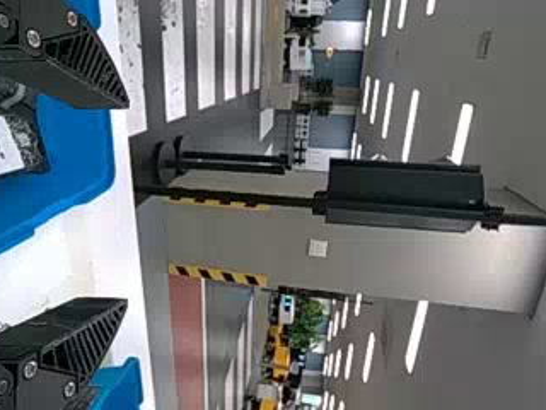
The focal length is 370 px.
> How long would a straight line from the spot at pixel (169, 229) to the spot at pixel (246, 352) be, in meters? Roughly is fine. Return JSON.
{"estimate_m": 5.29}
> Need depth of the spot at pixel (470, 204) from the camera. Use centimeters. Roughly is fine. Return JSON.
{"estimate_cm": 173}
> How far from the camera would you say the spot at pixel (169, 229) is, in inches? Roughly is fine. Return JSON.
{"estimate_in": 110}
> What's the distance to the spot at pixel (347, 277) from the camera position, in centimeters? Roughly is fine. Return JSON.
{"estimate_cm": 273}
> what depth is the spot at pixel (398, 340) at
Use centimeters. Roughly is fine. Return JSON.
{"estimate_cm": 584}
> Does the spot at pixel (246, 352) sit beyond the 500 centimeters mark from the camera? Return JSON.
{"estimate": true}
